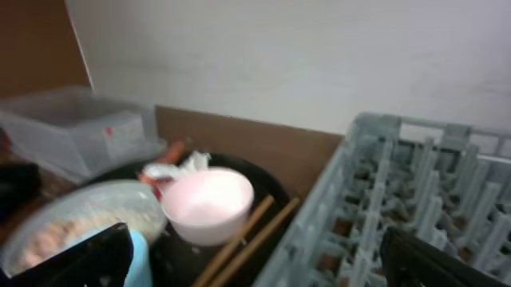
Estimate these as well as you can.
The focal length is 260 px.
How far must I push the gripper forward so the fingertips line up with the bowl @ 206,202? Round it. 25 centimetres
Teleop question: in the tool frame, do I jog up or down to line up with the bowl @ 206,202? Down
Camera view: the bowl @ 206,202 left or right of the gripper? Left
